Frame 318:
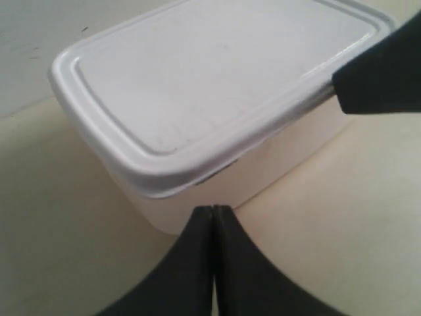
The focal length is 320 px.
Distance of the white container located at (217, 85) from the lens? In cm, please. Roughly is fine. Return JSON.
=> {"value_cm": 16}
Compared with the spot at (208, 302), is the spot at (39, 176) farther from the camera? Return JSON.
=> {"value": true}
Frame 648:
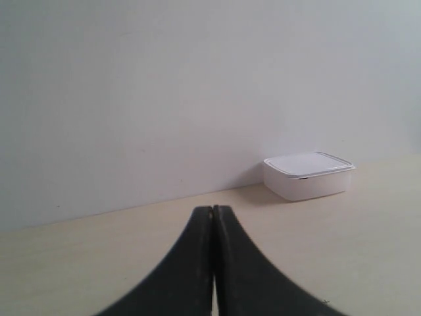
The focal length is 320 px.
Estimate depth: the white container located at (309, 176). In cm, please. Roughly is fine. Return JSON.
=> {"value_cm": 69}
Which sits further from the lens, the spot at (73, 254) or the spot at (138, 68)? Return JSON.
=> {"value": "spot at (138, 68)"}
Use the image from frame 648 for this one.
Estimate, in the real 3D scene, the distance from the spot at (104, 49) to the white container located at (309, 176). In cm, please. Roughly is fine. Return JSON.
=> {"value_cm": 48}
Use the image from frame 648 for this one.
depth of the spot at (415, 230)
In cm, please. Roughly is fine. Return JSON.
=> {"value_cm": 58}
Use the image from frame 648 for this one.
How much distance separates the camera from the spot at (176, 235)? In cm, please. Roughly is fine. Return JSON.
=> {"value_cm": 58}
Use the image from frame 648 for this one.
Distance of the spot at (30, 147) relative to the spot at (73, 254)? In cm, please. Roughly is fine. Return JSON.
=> {"value_cm": 21}
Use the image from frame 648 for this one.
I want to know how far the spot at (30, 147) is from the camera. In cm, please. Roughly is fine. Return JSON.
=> {"value_cm": 60}
